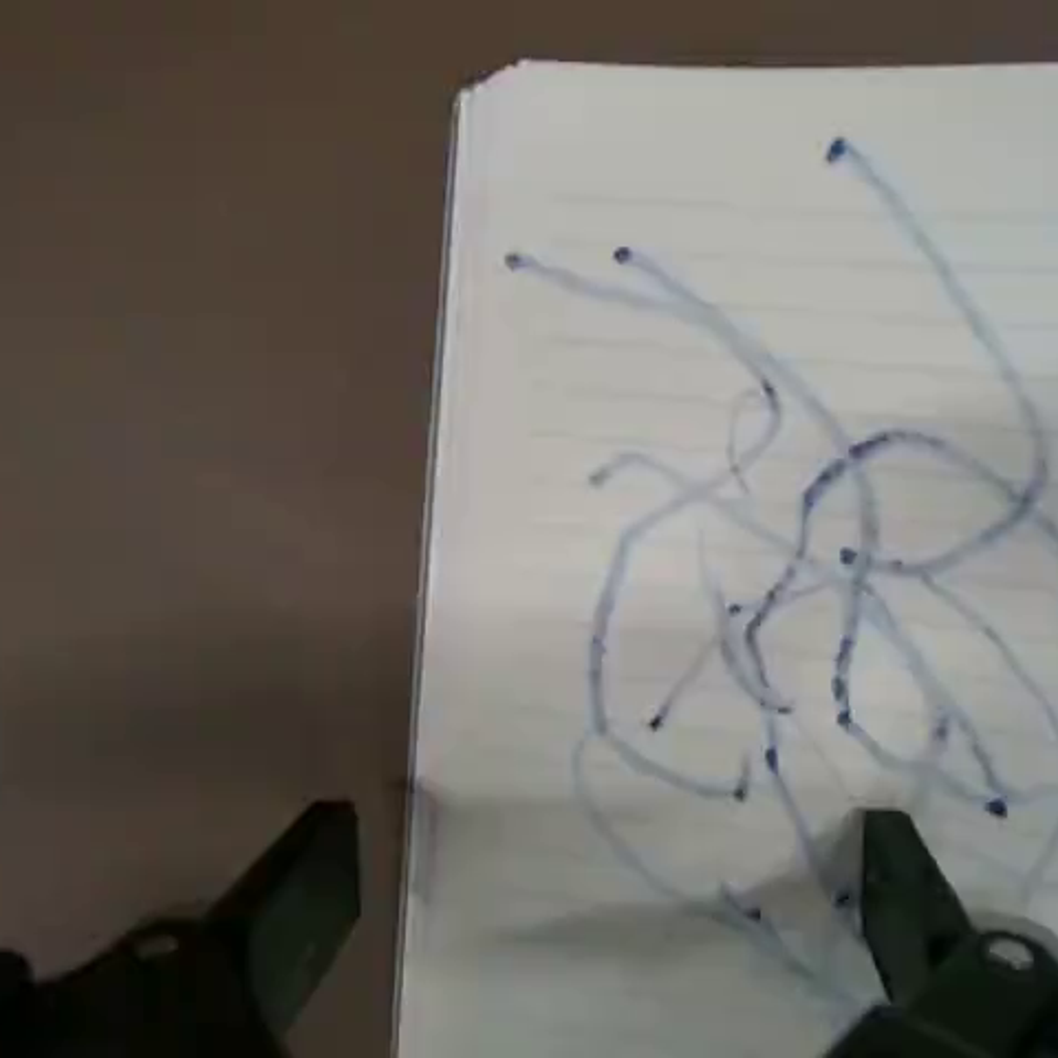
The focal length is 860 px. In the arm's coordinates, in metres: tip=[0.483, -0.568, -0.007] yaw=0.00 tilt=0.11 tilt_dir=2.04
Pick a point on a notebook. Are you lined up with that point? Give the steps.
Notebook: at (898, 413)
Going straight down, the gripper lands at: (613, 818)
Error right in the picture ≈ 0.047 m
Error up in the picture ≈ 0.072 m
Picture right, in the arm's axes = (cos(yaw), sin(yaw)) = (cos(0.00), sin(0.00)) = (1.000, 0.000)
Picture up, in the arm's axes = (-sin(yaw), cos(yaw)) = (0.000, 1.000)
Move = error right × picture right + error up × picture up = 0.047 × (1.000, 0.000) + 0.072 × (0.000, 1.000) = (0.047, 0.072) m
New position = tip + move = (0.483, -0.568) + (0.047, 0.072) = (0.530, -0.496) m
Distance to move = √(0.047² + 0.072²) = 0.086 m
Lined up (within 0.02 m)? 0.086 ≥ 0.02, so no
